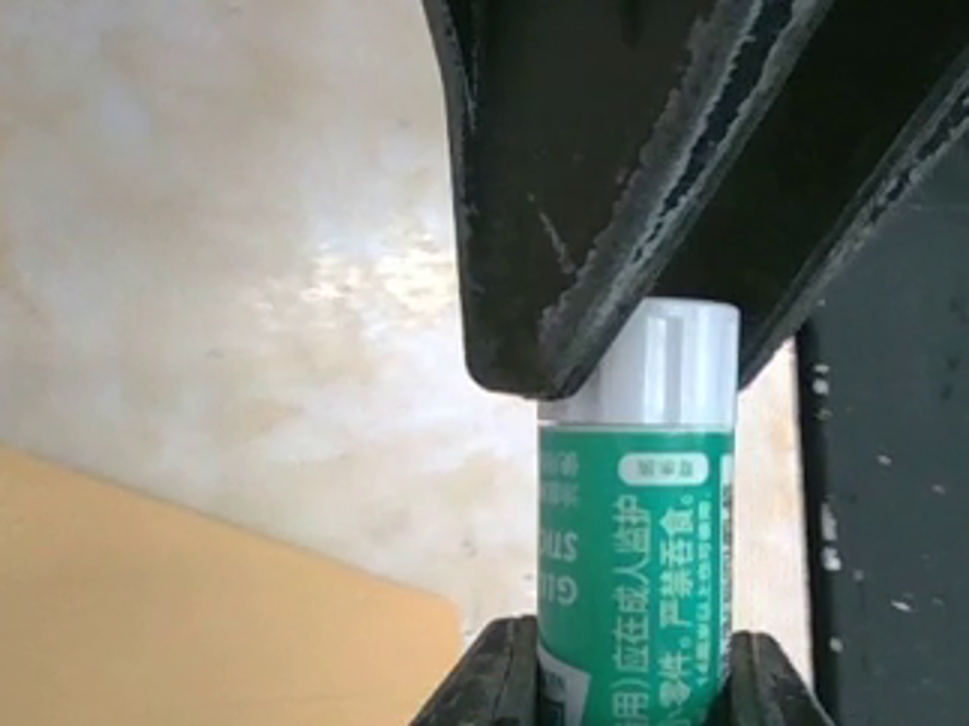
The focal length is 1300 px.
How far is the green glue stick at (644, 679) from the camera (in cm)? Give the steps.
Actual span ≈ 1.7 cm
Opposite edges: (541, 677), (721, 681)
Apparent span = √((721 − 541)² + (681 − 677)²) = 180 px
Distance from the camera = focal length × actual span / apparent span = 1300 × 1.7 / 180 = 12.3 cm
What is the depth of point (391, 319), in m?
0.29
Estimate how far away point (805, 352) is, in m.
0.34
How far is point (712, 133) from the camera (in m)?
0.10
